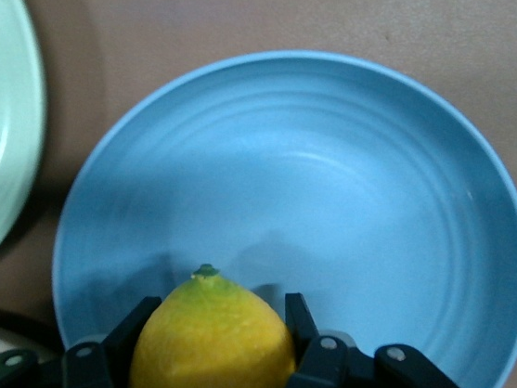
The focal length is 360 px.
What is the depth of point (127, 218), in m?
0.166
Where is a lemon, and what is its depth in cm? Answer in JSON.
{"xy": [213, 342], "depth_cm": 10.4}
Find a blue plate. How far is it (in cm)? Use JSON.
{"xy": [311, 173], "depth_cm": 16.0}
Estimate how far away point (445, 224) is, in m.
0.162
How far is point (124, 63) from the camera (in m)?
0.163
